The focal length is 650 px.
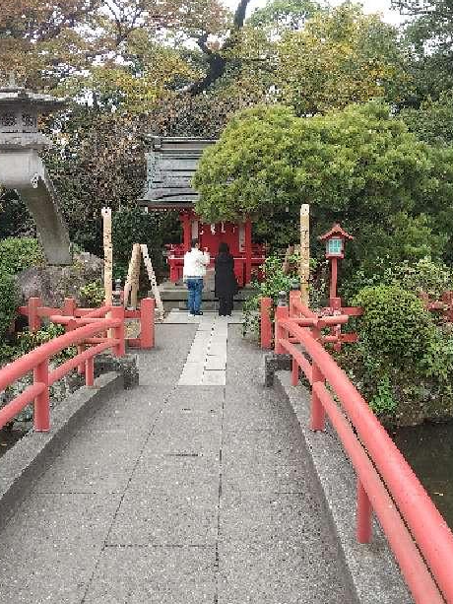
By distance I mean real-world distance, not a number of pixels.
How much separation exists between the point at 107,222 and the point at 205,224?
7.17 m

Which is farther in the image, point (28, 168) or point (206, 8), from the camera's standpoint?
point (206, 8)

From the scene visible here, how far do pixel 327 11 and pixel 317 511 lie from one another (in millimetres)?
25546

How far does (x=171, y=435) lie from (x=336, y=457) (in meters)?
1.92

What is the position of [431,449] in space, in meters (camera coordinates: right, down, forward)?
(3.56, 2.56, 11.22)

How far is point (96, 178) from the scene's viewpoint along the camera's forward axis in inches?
825

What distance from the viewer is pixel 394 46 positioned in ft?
60.5

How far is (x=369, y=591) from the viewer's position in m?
3.10

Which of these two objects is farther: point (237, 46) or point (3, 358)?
point (237, 46)

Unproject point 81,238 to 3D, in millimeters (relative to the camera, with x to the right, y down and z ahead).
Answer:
(-4609, -2001, 20544)

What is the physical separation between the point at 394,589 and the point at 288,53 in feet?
66.0

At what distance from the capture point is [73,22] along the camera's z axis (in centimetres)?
2177

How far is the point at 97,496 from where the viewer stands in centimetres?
472

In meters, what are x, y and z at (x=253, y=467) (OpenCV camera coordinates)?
(0.22, 1.36, 5.34)

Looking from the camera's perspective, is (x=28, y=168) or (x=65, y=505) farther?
(x=28, y=168)

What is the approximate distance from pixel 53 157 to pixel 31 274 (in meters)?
8.69

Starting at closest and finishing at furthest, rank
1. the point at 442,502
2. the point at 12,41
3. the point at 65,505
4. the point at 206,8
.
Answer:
the point at 65,505 → the point at 442,502 → the point at 12,41 → the point at 206,8

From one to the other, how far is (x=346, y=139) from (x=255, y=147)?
199cm

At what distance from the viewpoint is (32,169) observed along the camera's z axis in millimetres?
11153

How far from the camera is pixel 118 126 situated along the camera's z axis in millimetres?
21069

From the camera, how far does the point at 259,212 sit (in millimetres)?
14692

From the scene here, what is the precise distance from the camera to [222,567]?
12.2 feet

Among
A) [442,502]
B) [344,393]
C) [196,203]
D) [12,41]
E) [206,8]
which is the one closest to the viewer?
[344,393]
